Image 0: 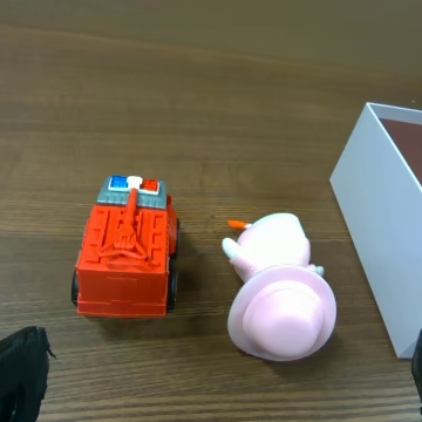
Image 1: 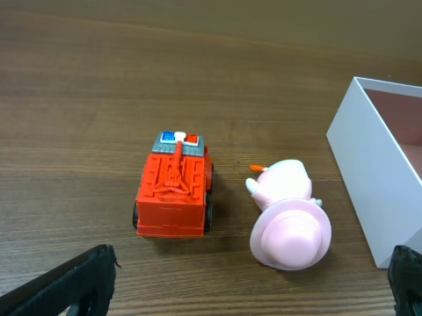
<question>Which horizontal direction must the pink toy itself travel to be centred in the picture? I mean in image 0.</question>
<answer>left</answer>
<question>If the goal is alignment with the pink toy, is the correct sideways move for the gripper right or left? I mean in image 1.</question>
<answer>right</answer>
